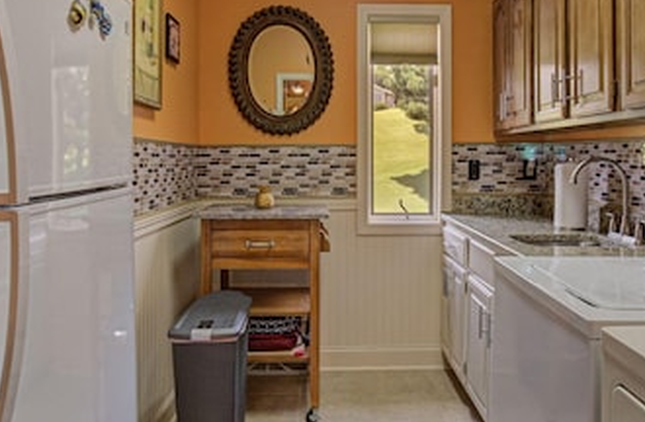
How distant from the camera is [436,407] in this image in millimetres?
2870

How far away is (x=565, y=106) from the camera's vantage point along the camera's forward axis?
7.27 ft

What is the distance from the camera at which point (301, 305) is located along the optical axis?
281cm

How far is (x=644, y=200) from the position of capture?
2.22 meters

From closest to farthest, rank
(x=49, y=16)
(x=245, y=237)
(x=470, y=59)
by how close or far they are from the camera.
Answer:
(x=49, y=16)
(x=245, y=237)
(x=470, y=59)

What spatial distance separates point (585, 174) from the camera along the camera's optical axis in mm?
2668

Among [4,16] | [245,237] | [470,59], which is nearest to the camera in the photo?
[4,16]

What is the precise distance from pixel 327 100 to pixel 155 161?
1195 millimetres

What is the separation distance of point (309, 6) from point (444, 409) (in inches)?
92.9

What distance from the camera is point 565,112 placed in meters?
2.22

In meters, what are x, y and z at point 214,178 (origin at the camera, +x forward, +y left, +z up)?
(3.35, 0.64, 0.20)

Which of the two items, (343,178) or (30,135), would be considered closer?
(30,135)

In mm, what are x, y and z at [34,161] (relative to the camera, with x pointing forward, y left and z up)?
(1038, 524, 94)

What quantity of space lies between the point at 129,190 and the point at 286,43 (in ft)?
6.46

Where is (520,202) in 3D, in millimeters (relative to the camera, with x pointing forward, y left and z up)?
(3343, -1214, 61)

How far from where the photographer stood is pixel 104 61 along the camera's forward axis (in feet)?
4.54

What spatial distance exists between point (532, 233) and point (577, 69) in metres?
0.74

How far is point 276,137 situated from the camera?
3339 millimetres

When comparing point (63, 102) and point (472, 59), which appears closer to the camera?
point (63, 102)

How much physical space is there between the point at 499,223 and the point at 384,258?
79 cm

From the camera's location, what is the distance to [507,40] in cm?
299

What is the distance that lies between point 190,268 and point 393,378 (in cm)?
131
